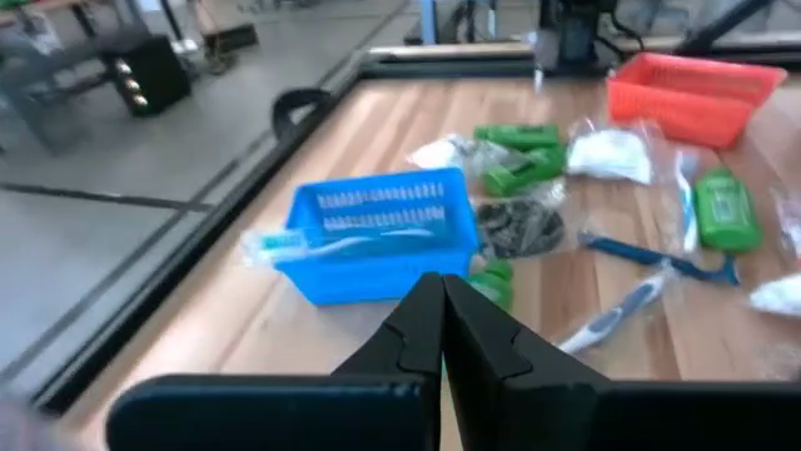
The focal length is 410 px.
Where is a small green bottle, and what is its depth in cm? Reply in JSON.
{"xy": [730, 231], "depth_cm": 32.1}
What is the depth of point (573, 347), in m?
0.274
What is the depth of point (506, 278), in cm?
31.2
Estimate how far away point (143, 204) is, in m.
2.095
